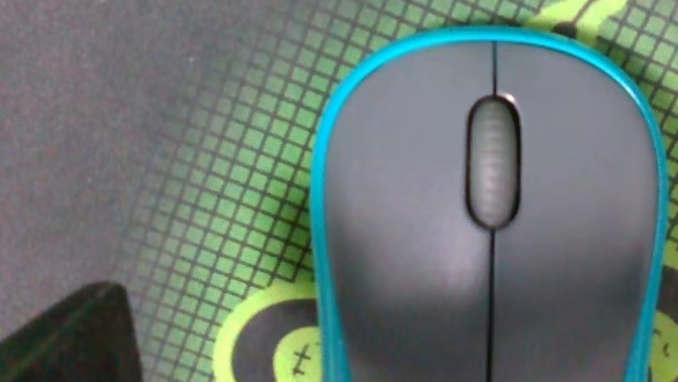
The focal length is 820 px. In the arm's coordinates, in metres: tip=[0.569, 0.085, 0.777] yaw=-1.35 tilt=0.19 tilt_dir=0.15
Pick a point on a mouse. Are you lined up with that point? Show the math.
Mouse: at (491, 170)
Going straight down, the gripper lands at: (463, 324)
Error right in the picture ~ 0.004 m
Error up in the picture ~ 0.023 m
Picture right, in the arm's axes = (cos(yaw), sin(yaw)) = (cos(-1.35), sin(-1.35)) = (0.219, -0.976)
Picture up, in the arm's axes = (-sin(yaw), cos(yaw)) = (0.976, 0.219)
Move = error right * picture right + error up * picture up = 0.004 * (0.219, -0.976) + 0.023 * (0.976, 0.219) = (0.023, 0.001) m
New position = tip + move = (0.569, 0.085) + (0.023, 0.001) = (0.592, 0.086) m
Length of the move = sqrt(0.023**2 + 0.001**2) = 0.023 m
Lined up (within 0.02 m)? 0.023 >= 0.02, so no
